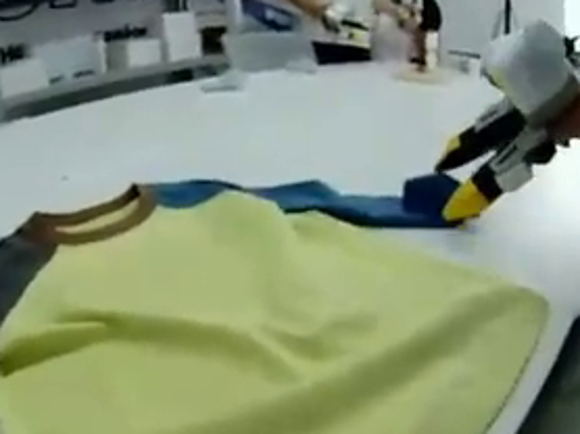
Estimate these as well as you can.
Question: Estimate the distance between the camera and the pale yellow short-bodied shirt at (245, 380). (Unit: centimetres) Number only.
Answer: 23.9

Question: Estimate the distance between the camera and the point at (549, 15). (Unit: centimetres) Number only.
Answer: 423.9

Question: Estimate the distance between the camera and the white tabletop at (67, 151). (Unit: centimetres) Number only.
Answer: 68.4

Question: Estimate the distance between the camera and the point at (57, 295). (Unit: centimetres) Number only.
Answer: 30.3

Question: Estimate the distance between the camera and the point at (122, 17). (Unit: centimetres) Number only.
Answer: 266.0

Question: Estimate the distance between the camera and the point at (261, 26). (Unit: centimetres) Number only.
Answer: 353.0

